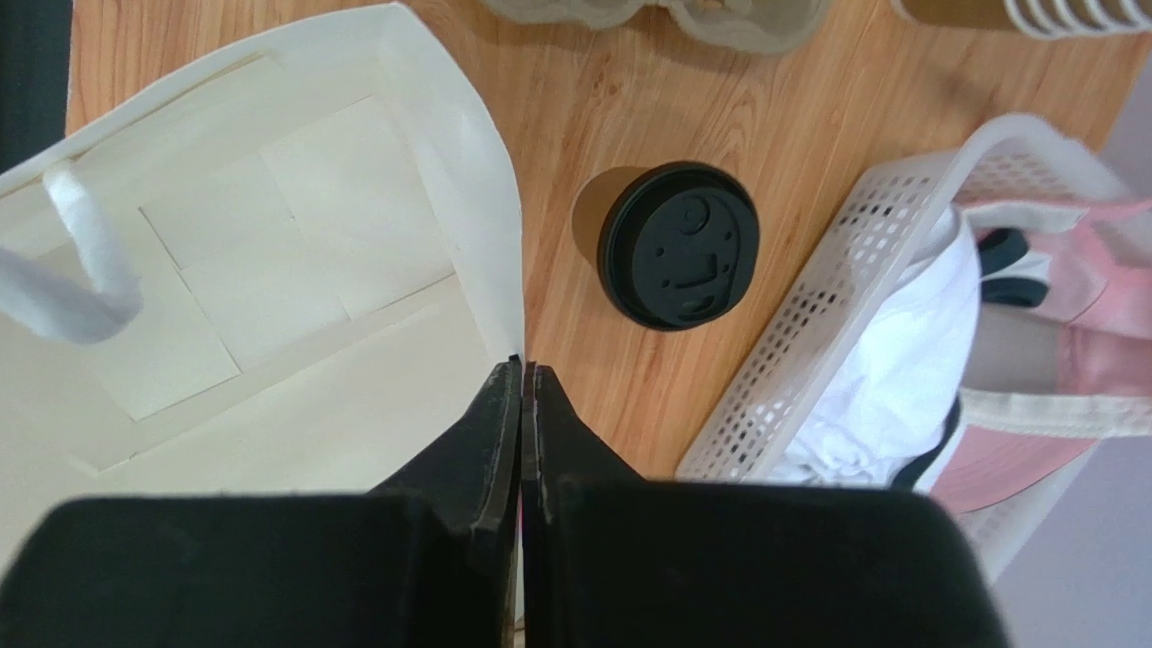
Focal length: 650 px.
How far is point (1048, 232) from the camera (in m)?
0.416
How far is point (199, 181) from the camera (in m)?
0.333
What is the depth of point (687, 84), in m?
0.400
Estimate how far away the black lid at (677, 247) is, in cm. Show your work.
Physical span ≈ 8.4 cm
Endpoints: (661, 329), (695, 163)
Span in pixels = sqrt((695 - 661)^2 + (329 - 163)^2) = 169 px
Distance = focal length * physical span / span in pixels = 650 * 8.4 / 169 = 32.3 cm
